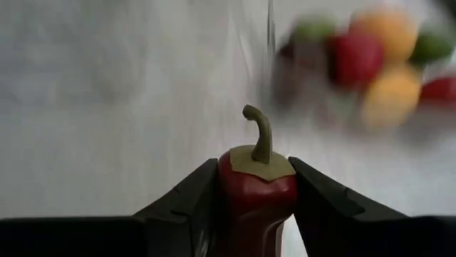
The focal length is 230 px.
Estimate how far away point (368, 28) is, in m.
0.246
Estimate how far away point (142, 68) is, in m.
0.275
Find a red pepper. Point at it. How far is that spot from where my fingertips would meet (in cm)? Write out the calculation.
Where the fingertips would meet: at (254, 170), depth ≈ 10.9 cm
Red pepper: at (257, 177), depth ≈ 8.5 cm
Ahead = object depth − fingertip depth = 8.5 − 10.9 = -2.4 cm
Right of the fingertips ≈ -0.1 cm
Down from the fingertips ≈ -0.1 cm
Distance = √(ahead² + right² + down²) = √((-2.4)² + (-0.1)² + (-0.1)²) = 2.4 cm
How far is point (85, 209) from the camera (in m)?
0.214
